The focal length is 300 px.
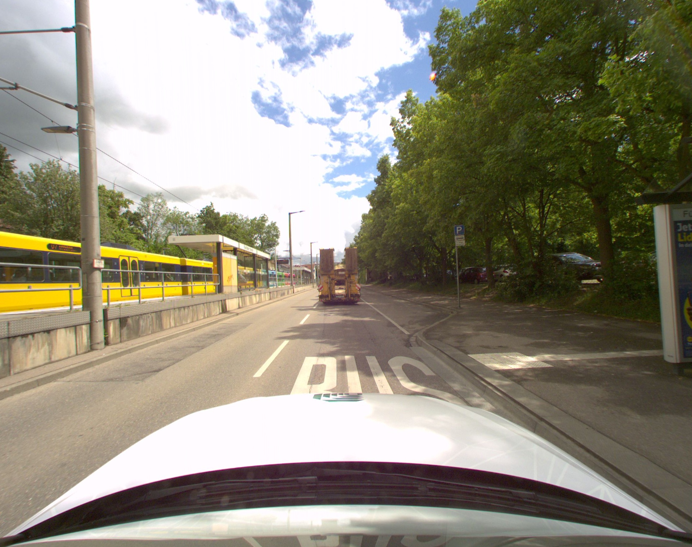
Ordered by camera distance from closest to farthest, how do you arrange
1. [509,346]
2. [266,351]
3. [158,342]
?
[509,346], [266,351], [158,342]

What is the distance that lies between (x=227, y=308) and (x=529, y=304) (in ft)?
43.7

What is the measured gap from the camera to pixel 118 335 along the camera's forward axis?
22.6 ft

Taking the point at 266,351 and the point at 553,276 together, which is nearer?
the point at 266,351

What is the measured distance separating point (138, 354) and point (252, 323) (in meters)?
4.58

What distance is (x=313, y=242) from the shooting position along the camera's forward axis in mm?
64244

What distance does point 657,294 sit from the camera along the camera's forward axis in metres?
4.15

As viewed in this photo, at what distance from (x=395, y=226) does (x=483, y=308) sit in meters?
7.39

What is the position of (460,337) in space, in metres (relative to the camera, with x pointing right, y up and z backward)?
(2.64, -1.47, -7.10)

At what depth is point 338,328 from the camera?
376 inches

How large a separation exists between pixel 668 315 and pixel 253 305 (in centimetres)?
1714

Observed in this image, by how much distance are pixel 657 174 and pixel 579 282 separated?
22.9 ft

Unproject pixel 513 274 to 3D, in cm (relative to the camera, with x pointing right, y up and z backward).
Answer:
(760, -7, -1414)

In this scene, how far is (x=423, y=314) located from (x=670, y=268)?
879 centimetres

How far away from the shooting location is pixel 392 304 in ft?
60.4

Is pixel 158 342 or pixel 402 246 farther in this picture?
pixel 402 246

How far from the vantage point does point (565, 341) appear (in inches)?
245

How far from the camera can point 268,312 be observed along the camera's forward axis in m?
15.0

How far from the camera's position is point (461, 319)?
10381 millimetres

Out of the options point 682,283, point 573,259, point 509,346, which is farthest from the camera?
point 573,259

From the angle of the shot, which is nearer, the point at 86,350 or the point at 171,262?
the point at 86,350

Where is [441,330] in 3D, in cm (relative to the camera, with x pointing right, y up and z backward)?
(256, -151, -825)

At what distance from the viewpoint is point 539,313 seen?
10.5 m
